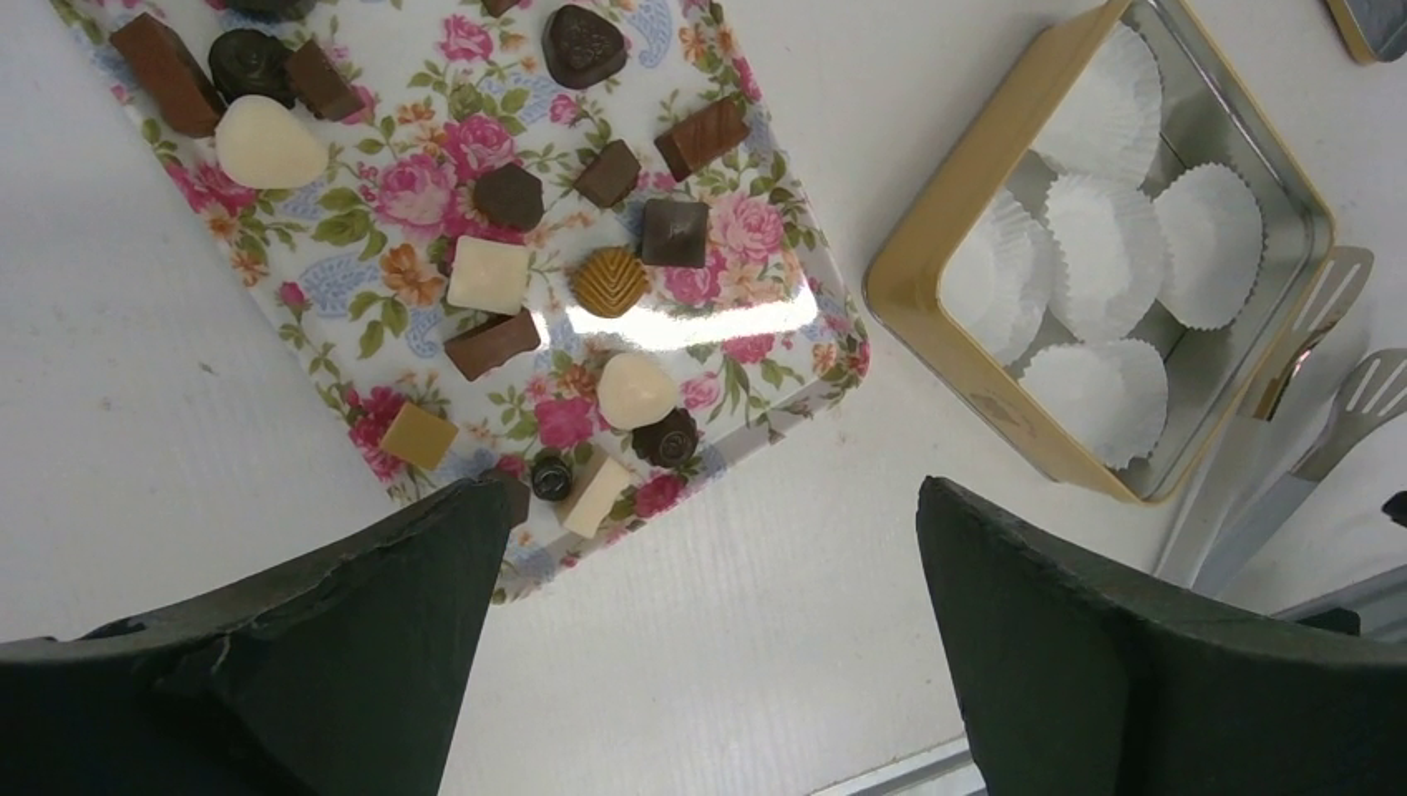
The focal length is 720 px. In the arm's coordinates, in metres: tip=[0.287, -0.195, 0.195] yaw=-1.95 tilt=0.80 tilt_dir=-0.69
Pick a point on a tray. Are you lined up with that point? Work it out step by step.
Tray: at (407, 194)
Where the gripper would land if it went straight down: (600, 403)
Gap right in the picture ≈ -0.072 m
Gap up in the picture ≈ 0.083 m
Picture right, in the arm's axes = (cos(yaw), sin(yaw)) = (cos(-1.95), sin(-1.95)) = (-0.370, -0.929)
Picture up, in the arm's axes = (-sin(yaw), cos(yaw)) = (0.929, -0.370)
Move = gap right · picture right + gap up · picture up = -0.072 · (-0.370, -0.929) + 0.083 · (0.929, -0.370) = (0.104, 0.036) m
Goal = tip + move = (0.287, -0.195) + (0.104, 0.036) = (0.391, -0.159) m
Length of the move = √(0.104² + 0.036²) = 0.110 m
Lined up (within 0.02 m)? 0.110 ≥ 0.02, so no
